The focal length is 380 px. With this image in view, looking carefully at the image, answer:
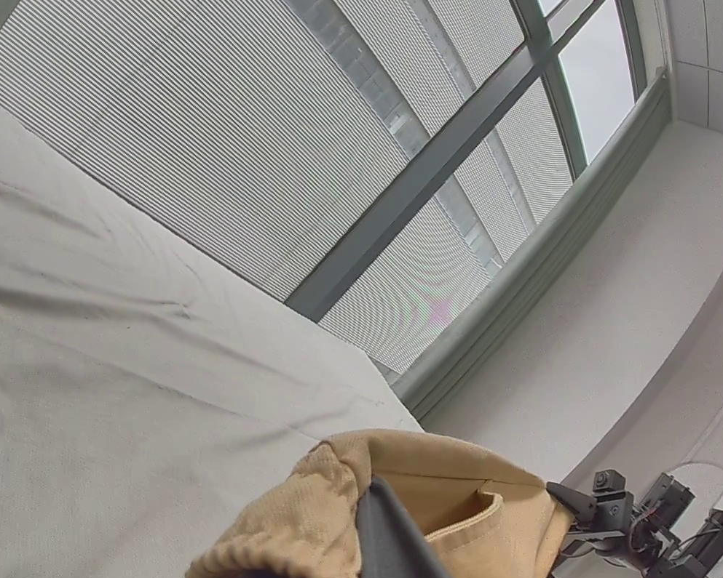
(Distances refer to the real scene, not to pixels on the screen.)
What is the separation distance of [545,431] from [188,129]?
6.812ft

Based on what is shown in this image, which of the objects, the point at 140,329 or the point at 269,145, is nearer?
the point at 140,329

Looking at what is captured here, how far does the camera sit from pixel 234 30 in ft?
3.056

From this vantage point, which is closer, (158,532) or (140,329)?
(158,532)

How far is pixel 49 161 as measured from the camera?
65.5 centimetres

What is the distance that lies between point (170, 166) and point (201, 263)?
13.17 inches

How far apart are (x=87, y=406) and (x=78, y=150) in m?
0.903

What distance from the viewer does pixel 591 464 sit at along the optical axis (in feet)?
6.223

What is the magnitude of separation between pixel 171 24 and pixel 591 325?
2.289 meters

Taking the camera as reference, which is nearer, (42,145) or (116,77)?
(42,145)

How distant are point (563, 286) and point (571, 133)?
0.866m

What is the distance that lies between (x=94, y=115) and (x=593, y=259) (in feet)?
8.078

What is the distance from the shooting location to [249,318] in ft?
3.062

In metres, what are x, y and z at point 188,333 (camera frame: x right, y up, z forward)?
(-0.301, -0.078, 0.615)

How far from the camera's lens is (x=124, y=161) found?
37.31 inches

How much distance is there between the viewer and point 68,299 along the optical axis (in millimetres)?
409

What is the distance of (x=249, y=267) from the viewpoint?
135.5 centimetres

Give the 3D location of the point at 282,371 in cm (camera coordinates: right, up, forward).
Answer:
(-17.4, -18.2, 81.3)

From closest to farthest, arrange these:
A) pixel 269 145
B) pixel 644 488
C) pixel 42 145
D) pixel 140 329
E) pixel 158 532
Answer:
pixel 158 532 < pixel 140 329 < pixel 42 145 < pixel 269 145 < pixel 644 488

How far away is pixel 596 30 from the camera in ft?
5.179

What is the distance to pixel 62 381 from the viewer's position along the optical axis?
0.314 metres

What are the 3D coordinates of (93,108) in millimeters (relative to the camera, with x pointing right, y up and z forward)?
(-735, 500, 829)

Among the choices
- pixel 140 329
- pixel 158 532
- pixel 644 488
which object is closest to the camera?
pixel 158 532
